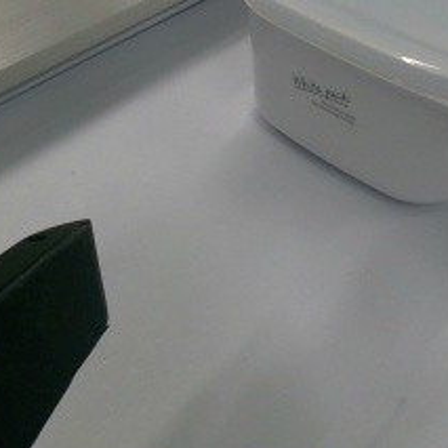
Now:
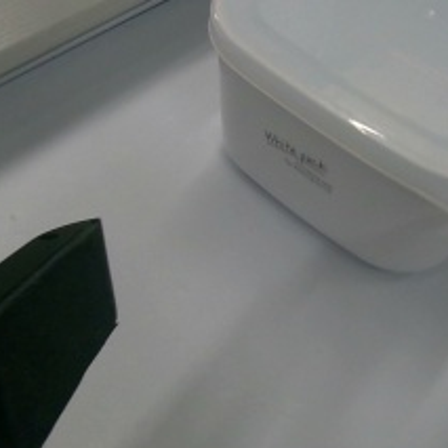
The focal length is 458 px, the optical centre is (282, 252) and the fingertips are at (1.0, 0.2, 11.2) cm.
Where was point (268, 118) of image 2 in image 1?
[294, 62]
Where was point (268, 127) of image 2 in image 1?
[295, 71]
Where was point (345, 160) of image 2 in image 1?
[366, 85]
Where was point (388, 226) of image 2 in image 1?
[410, 149]
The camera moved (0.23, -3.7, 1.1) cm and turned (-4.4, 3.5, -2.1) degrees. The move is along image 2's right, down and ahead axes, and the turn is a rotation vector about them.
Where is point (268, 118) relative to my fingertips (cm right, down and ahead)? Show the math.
Match in image 1: (294, 62)
Lens distortion: small
Corrected for the turn = (294, 62) rotated by (4.4, -3.5, 2.1) degrees = (274, 19)
Shift in y = 19 - 118 = -99 px
Pixels from centre = 19 - 252 = -233 px
Depth = (focal length · move down - pixels from centre · move ahead) / shift = (458 · (-3.7) - (-233) · 1.1) / (-99) = (-1694.6 - (-256.3)) / (-99) = -1438.3 / (-99) = 14.5 cm
Right of the camera = (x - centre x) · depth / focal length = (268 - 282) · 14.5 / 458 = -0.4 cm
Down from the camera = (y - centre y) · depth / focal length = (118 - 252) · 14.5 / 458 = -4.2 cm
Offset = (right, down, depth) - fingertips = (-0.4, -4.2, 14.5) - (1.0, 0.2, 11.2) = (-1.4, -4.4, 3.3) cm
Between the fingers? no
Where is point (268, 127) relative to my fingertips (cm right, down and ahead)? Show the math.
Match in image 1: (295, 71)
Lens distortion: small
Corrected for the turn = (295, 71) rotated by (4.4, -3.5, 2.1) degrees = (274, 29)
Shift in y = 29 - 127 = -98 px
Pixels from centre = 29 - 252 = -223 px
Depth = (focal length · move down - pixels from centre · move ahead) / shift = (458 · (-3.7) - (-223) · 1.1) / (-98) = (-1694.6 - (-245.3)) / (-98) = -1449.3 / (-98) = 14.8 cm
Right of the camera = (x - centre x) · depth / focal length = (268 - 282) · 14.8 / 458 = -0.5 cm
Down from the camera = (y - centre y) · depth / focal length = (127 - 252) · 14.8 / 458 = -4.0 cm
Offset = (right, down, depth) - fingertips = (-0.5, -4.0, 14.8) - (1.0, 0.2, 11.2) = (-1.5, -4.2, 3.6) cm
Between the fingers? no
